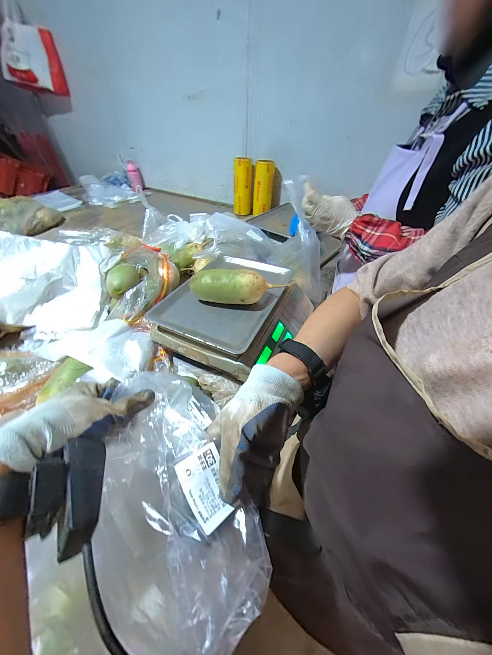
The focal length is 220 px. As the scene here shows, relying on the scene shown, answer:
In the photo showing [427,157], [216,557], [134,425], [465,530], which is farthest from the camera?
[427,157]

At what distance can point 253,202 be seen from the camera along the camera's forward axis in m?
1.268

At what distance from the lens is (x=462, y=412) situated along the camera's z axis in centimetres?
12.9

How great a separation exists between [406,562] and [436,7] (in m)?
1.291

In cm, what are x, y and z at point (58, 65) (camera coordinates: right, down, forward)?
(-128.4, -179.3, 149.1)

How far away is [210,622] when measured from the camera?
14.5cm

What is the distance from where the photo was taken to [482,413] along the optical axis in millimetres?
119

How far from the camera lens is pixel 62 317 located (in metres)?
0.595

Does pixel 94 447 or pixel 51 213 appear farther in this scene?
pixel 51 213

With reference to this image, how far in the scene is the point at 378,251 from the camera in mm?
433

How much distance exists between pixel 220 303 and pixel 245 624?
45.5cm

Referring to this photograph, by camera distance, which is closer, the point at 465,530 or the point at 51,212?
the point at 465,530

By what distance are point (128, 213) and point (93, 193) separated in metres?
0.385

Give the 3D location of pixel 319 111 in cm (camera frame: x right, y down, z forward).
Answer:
(35.8, -105.7, 106.4)

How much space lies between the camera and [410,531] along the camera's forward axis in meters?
0.112

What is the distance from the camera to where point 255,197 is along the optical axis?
4.026ft

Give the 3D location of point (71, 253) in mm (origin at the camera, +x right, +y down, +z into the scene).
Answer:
(-497, -211, 620)

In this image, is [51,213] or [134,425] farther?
[51,213]

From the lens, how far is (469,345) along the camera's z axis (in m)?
0.139

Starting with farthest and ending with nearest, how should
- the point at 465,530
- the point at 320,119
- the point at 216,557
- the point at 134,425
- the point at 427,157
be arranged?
the point at 320,119 > the point at 427,157 > the point at 134,425 > the point at 216,557 > the point at 465,530

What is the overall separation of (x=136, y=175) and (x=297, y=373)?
204.4cm

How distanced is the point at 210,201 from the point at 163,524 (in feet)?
5.484

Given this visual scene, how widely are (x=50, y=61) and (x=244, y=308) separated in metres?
2.406
